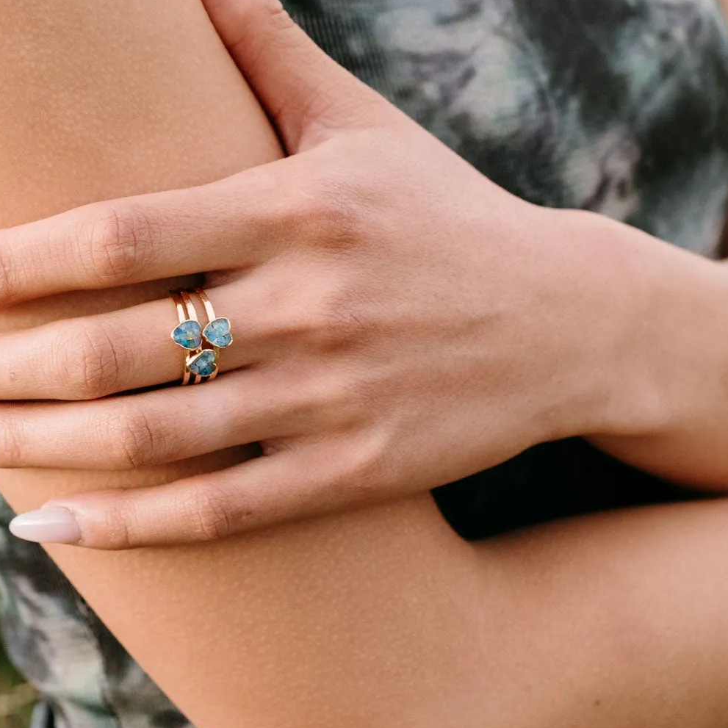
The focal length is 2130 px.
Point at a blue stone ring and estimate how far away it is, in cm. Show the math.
Location: (199, 336)
Opposite edges: (193, 292), (205, 381)
Apparent span = √((205 - 193)² + (381 - 292)²) = 90 px
Physical span ≈ 2.2 cm
Distance from the camera = focal length × physical span / apparent span = 2130 × 2.2 / 90 = 52.1 cm
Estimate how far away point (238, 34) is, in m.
0.535
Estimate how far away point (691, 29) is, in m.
0.681
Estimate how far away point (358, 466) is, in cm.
53.4
